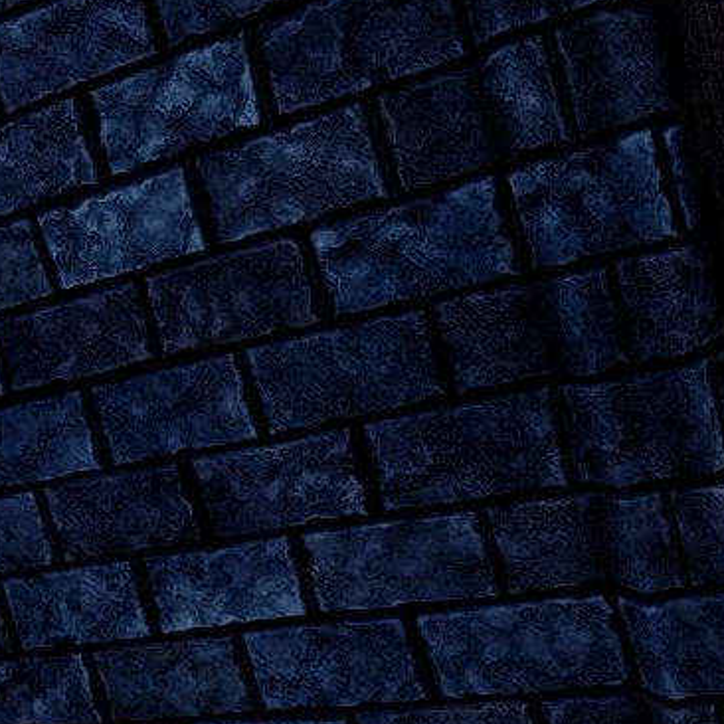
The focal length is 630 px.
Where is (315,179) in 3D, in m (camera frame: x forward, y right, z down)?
(1.12, -0.08, -0.34)

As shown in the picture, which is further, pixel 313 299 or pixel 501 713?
pixel 501 713

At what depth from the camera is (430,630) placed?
1.26 m

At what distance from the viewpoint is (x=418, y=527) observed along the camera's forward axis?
3.99 feet

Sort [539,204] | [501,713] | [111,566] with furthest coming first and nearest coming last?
[111,566] → [501,713] → [539,204]

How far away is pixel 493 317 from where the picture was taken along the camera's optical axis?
1083 mm

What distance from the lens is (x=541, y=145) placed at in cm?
95

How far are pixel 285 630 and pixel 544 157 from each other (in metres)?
1.04

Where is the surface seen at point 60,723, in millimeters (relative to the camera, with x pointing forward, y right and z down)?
(1587, -674, 801)

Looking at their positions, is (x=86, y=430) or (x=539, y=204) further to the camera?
(x=86, y=430)

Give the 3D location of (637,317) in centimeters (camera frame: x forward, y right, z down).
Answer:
(98, 44, -7)

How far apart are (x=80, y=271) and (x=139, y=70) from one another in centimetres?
42

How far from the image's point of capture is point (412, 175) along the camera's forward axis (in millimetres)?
1067

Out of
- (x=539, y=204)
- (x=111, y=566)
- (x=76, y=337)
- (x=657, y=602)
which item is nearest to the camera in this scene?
(x=539, y=204)

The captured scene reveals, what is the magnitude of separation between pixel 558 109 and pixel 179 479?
101cm

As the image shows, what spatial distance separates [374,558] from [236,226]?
0.68m

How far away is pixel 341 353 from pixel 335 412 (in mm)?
115

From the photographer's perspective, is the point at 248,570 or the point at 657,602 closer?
the point at 657,602

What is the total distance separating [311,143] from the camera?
1107 millimetres

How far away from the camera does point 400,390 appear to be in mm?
1165

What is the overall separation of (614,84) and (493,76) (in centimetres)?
19

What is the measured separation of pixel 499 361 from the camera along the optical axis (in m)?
1.10

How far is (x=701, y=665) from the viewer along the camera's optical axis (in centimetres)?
108
